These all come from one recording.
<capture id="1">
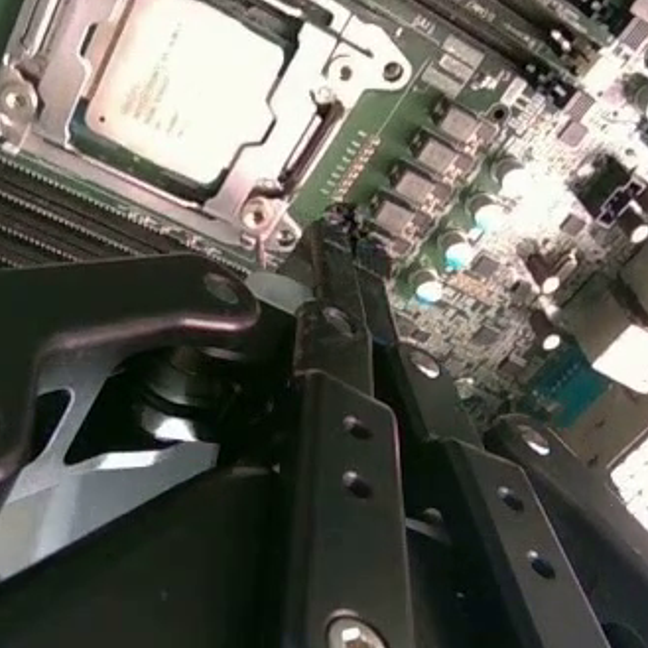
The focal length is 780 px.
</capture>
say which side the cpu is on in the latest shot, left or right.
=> left
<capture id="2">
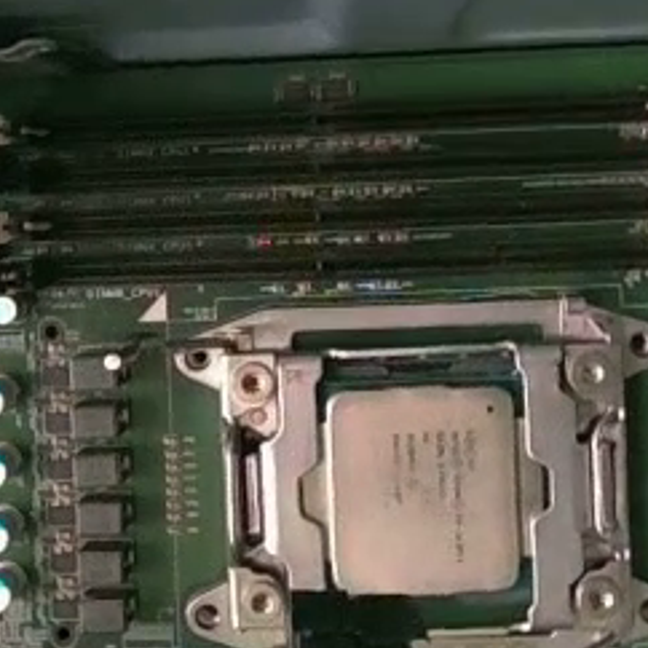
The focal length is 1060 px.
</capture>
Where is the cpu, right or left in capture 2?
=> right
